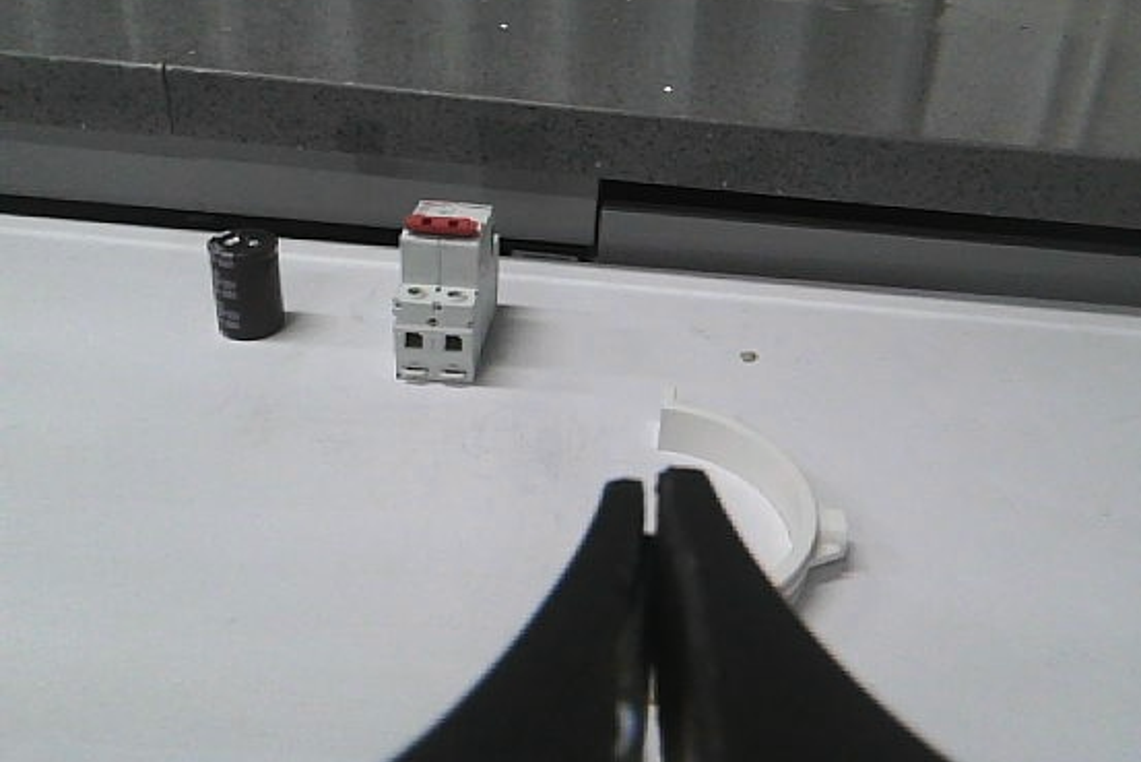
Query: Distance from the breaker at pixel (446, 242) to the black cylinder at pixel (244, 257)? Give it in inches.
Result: ~3.7 inches
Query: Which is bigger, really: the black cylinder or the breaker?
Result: the breaker
